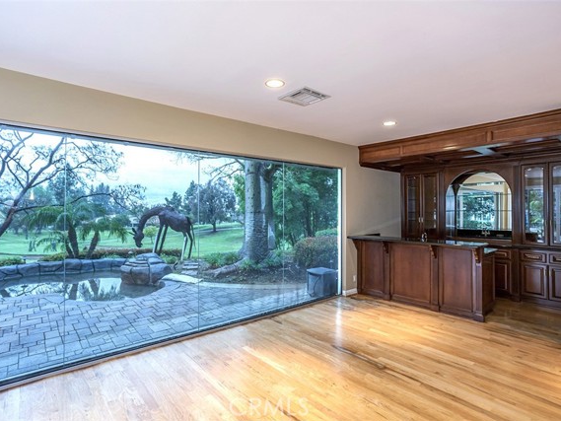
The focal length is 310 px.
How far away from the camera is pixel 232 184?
13.3 ft

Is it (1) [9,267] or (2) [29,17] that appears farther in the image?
(1) [9,267]

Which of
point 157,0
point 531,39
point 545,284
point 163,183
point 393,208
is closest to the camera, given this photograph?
point 157,0

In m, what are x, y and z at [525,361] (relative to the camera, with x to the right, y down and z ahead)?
(2.30, 1.41, 2.92)

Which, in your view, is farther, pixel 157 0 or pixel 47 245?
pixel 47 245

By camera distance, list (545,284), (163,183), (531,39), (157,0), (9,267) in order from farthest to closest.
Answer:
(545,284) → (163,183) → (9,267) → (531,39) → (157,0)

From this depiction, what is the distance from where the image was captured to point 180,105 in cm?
325

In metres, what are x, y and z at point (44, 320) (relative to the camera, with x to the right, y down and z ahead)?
(-2.10, 0.98, 2.76)

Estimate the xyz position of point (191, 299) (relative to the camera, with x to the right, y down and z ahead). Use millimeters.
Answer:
(-1055, 1055, 3683)

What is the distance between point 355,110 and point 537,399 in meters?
2.95

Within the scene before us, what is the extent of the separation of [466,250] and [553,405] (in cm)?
216

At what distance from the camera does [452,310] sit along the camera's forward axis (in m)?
4.28

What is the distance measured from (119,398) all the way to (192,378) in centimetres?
56

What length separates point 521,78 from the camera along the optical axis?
2578 mm

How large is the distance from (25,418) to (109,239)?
4.91ft

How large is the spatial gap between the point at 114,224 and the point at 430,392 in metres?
3.19

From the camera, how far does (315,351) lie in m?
3.13

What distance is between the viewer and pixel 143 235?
3.30m

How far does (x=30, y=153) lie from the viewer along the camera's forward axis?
8.75 ft

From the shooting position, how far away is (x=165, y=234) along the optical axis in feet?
11.4

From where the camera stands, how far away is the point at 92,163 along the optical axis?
9.70 feet

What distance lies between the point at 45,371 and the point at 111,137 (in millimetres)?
2150
